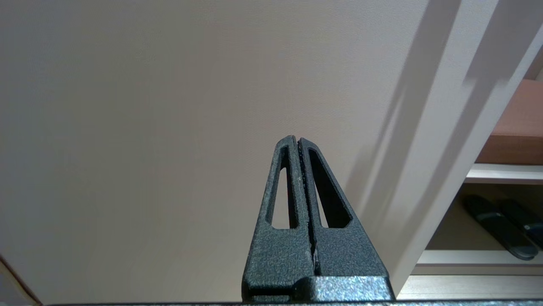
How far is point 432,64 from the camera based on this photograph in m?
0.410

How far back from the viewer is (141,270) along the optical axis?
64.7cm

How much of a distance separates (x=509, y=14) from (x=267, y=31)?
0.335m

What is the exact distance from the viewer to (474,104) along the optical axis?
1.479 feet

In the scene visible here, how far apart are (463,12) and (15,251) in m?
0.926

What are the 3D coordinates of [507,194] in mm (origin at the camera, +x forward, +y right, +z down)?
(1106, 953, 152)

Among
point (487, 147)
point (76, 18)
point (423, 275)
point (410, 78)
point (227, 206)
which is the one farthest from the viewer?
point (423, 275)

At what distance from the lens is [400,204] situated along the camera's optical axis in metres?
0.572

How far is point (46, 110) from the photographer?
41.7cm

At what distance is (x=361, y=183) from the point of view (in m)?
0.532

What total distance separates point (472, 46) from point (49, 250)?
0.877 m

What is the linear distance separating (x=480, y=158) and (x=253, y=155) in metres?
0.604

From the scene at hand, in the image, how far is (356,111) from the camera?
0.446 m

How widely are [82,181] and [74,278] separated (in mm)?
316

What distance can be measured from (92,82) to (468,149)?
639 millimetres

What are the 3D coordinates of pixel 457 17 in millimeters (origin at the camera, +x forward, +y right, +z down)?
(375, 254, -191)

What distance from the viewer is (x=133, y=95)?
0.412m

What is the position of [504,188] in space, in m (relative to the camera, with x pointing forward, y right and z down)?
(1.127, 0.958, 0.132)

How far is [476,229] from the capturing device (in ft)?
3.235

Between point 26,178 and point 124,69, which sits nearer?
point 124,69

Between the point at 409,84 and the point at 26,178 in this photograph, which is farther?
the point at 26,178

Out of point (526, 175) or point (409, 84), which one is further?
point (526, 175)

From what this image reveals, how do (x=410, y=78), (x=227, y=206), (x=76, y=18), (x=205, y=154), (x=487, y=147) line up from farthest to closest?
1. (x=487, y=147)
2. (x=227, y=206)
3. (x=205, y=154)
4. (x=410, y=78)
5. (x=76, y=18)
